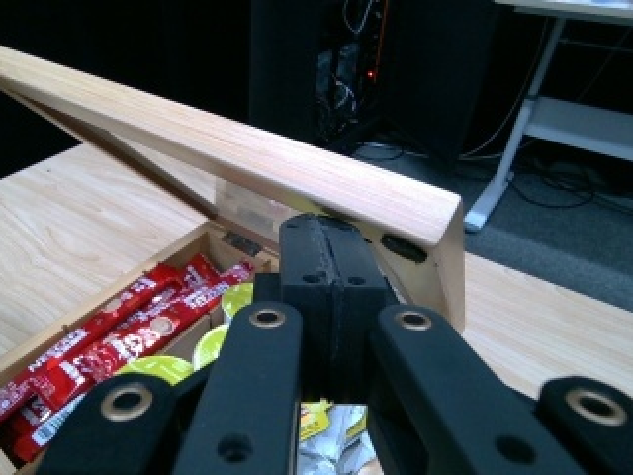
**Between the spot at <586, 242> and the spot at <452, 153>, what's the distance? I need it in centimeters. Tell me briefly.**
Roughly 56 cm in a straight line.

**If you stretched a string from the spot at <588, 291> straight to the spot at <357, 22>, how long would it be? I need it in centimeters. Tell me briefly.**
Somewhere around 126 cm.

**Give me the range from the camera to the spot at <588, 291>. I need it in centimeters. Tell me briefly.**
138 cm from the camera.

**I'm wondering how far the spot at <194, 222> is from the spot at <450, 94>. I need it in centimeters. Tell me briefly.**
Somewhere around 140 cm.

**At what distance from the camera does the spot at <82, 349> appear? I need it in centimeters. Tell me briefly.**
26 cm or so.

